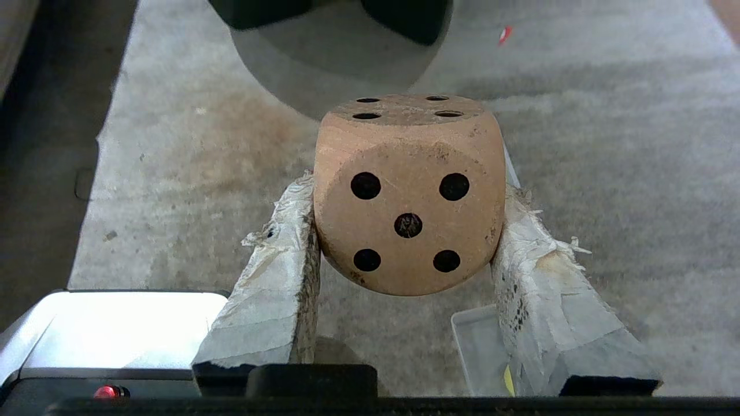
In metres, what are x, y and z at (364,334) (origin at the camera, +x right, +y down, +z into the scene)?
(-0.009, 0.225, 0.673)

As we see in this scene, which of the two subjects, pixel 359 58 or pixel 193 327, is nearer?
pixel 193 327

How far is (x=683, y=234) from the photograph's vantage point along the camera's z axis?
70.4cm

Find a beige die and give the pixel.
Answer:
(409, 196)

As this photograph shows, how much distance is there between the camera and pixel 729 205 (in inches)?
28.41

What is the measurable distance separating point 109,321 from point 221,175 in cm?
42.8

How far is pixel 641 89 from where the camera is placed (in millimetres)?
847

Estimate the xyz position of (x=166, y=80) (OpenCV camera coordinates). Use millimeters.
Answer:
(-524, -339, 954)

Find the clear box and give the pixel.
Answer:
(477,340)

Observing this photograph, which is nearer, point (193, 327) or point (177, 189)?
point (193, 327)

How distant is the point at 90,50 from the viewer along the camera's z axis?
3.340 feet

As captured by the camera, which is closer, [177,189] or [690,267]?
[690,267]

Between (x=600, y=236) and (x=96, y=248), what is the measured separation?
102.8 centimetres

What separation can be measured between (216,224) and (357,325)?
365mm

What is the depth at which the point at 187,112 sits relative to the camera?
2.978ft

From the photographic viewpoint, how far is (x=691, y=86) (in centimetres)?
84.2

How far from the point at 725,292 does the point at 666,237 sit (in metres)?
0.12

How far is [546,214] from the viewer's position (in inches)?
28.97

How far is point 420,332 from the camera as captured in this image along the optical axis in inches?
26.29
